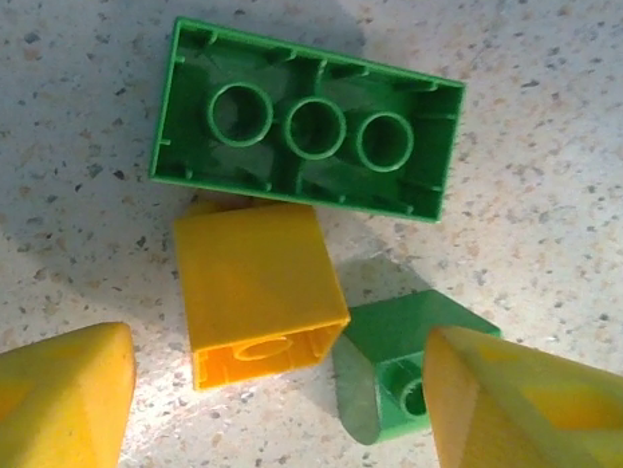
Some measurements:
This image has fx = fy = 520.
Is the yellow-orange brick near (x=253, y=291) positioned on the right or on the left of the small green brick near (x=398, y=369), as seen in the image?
left
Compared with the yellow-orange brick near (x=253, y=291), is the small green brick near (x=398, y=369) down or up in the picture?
down
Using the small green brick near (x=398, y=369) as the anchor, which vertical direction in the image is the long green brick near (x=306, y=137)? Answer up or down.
up
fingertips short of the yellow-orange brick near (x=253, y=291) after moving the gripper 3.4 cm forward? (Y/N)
N
